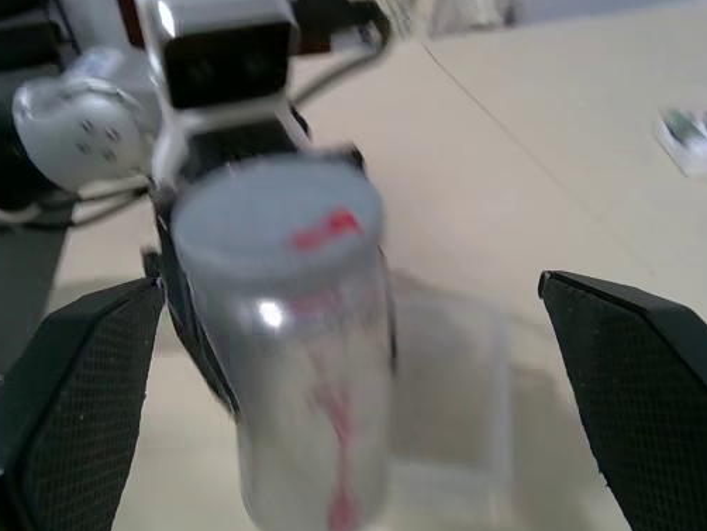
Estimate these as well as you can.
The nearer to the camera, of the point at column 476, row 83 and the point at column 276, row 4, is the point at column 276, row 4.
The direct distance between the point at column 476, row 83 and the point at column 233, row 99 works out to 48.7 cm.
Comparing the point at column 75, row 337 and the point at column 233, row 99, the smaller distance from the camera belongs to the point at column 75, row 337.
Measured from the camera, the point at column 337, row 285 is 11.1 cm away.
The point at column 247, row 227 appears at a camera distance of 11.2 cm.
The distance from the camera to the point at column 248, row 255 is 10.7 cm.
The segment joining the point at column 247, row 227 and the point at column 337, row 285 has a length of 2.2 cm.
